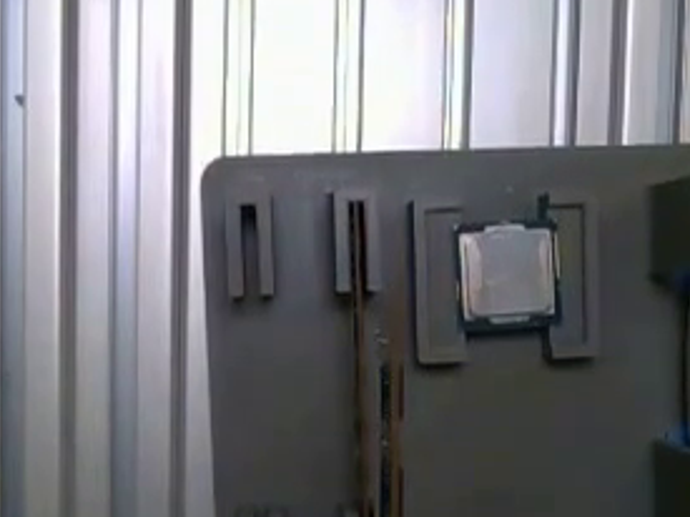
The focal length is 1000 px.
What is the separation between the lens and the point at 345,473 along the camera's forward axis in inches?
13.57

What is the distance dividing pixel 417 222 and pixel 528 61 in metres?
0.073

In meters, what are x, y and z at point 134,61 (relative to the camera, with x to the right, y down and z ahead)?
(-0.074, -0.068, 0.354)

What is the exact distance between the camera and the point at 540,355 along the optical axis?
352 mm

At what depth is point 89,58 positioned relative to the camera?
1.156 feet

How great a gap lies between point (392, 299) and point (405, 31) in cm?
9.5

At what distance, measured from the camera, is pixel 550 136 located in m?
0.362

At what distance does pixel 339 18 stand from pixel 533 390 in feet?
0.484

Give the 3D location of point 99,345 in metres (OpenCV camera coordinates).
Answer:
(-0.087, 0.031, 0.347)

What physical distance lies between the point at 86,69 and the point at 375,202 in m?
0.111

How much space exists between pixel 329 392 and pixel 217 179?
8.4 centimetres

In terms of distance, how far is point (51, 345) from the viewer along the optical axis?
34.5 centimetres

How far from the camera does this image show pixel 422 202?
342mm

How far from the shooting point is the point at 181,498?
0.347 metres

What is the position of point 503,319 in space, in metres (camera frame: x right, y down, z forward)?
(0.054, 0.022, 0.342)

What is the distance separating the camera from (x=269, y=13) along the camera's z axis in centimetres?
35.8

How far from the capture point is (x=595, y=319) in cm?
34.6

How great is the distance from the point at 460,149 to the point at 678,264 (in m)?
0.085
